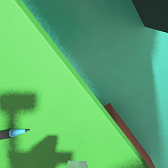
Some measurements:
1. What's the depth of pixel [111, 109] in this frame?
1264 mm.
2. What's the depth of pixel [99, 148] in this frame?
251 mm.
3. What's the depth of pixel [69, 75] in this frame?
192 mm.
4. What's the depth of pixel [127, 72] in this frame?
1233 mm.
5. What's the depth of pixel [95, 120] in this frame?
225 mm.
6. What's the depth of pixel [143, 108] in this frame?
1395 mm.
